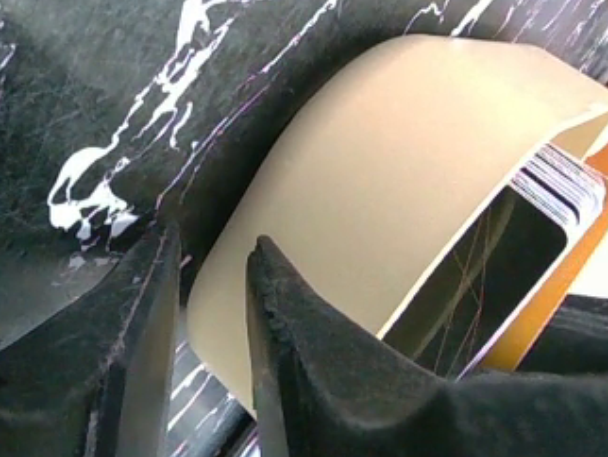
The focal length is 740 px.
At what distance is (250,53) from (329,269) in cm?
4.5

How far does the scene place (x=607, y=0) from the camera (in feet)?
1.299

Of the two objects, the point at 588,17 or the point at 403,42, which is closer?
the point at 403,42

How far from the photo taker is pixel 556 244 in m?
0.147

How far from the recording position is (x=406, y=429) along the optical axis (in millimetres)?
41

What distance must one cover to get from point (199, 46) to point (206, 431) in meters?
0.230

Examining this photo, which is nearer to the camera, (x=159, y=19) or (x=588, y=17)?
(x=159, y=19)

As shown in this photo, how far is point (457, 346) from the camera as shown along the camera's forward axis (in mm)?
157

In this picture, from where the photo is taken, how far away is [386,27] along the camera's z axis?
0.169 meters

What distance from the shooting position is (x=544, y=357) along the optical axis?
0.643ft

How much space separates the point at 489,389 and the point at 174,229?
0.111 meters

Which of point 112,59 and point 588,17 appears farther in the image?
point 588,17

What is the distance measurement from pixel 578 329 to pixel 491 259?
0.180 feet

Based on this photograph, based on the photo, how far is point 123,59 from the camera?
0.326 feet

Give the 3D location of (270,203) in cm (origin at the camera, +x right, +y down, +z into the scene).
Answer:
(-0.7, -0.5, 15.4)

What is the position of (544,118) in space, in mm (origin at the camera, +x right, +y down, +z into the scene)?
(48, -23, 153)

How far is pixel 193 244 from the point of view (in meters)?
0.165

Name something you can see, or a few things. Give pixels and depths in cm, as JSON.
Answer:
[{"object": "credit cards", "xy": [557, 184], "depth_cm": 15.0}]
